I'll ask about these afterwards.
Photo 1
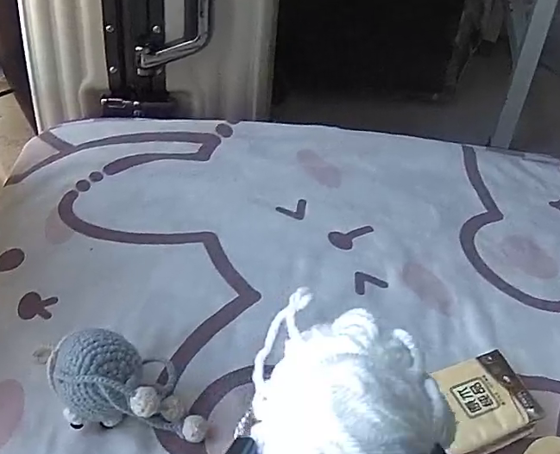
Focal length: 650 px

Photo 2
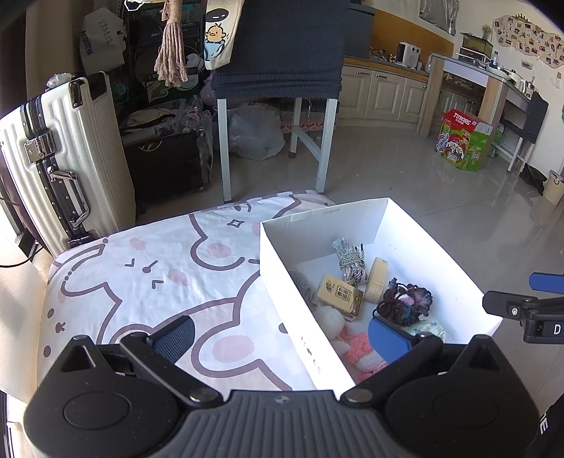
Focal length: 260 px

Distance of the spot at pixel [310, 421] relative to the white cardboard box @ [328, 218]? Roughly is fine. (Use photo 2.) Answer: Roughly 40 centimeters
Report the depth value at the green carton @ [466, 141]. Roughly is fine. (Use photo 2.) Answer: Roughly 122 centimeters
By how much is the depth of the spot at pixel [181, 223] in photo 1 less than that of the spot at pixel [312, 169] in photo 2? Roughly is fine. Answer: 64 centimeters
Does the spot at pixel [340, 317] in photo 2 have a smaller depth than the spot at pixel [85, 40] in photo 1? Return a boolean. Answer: True
